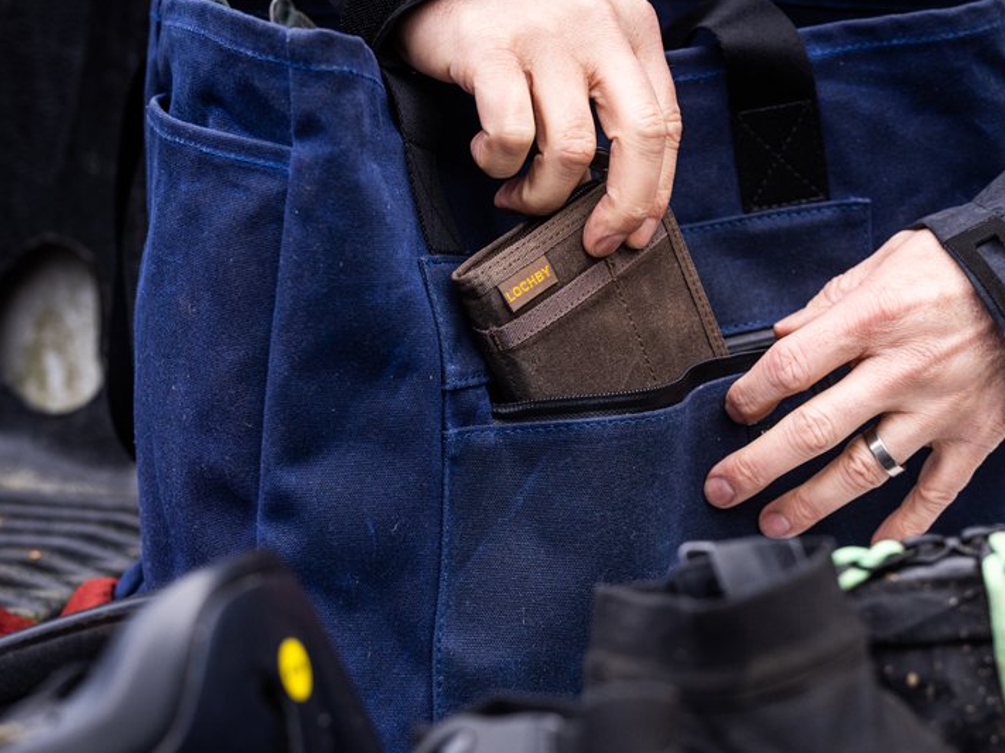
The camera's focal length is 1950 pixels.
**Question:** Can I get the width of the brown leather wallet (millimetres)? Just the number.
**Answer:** 91

